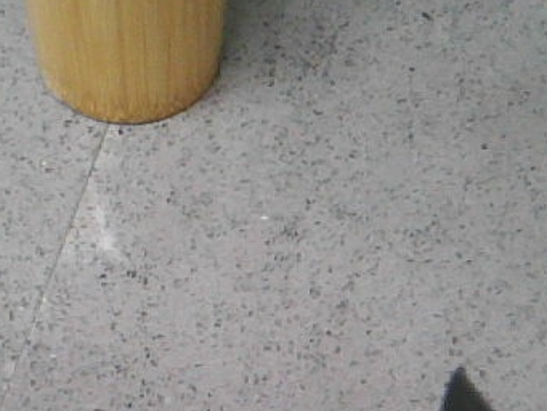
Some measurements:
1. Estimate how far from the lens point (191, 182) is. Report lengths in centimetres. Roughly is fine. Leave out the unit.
32
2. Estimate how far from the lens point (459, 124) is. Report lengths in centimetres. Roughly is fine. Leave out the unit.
35
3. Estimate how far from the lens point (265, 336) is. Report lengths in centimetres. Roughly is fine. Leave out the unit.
29
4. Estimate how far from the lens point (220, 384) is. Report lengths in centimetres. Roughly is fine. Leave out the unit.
27
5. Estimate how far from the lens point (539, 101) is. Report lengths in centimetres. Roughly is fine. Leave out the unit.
36
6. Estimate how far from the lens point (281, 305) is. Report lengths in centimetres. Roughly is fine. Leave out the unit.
29
